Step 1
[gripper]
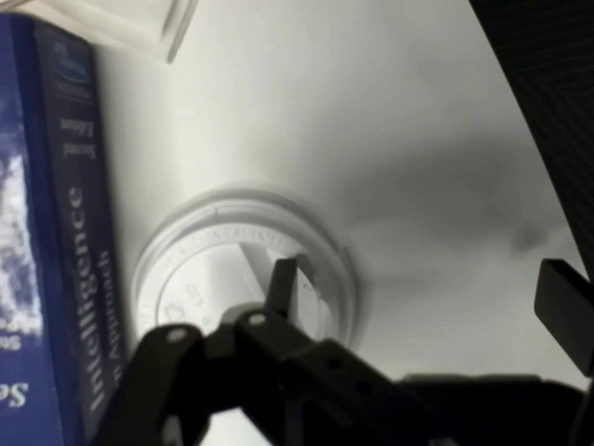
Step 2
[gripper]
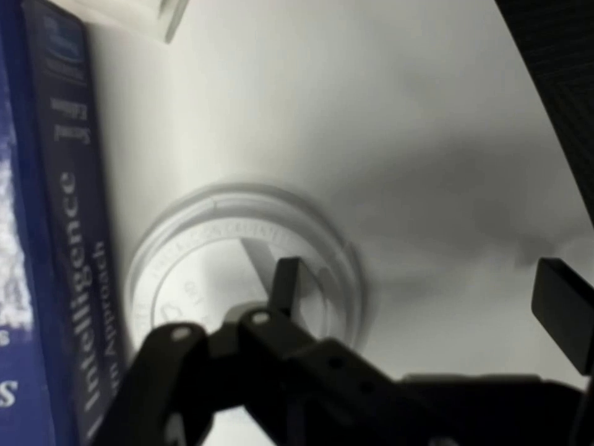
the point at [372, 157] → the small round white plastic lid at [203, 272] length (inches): 3
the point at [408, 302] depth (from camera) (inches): 7
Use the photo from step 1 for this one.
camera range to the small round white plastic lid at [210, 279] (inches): 7
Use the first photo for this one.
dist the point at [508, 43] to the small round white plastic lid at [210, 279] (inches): 37
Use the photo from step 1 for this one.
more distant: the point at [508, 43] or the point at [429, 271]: point at [508, 43]
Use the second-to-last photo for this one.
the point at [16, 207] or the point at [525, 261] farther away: point at [525, 261]
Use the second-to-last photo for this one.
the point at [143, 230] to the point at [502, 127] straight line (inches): 6
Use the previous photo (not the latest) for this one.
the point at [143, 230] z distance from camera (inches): 7
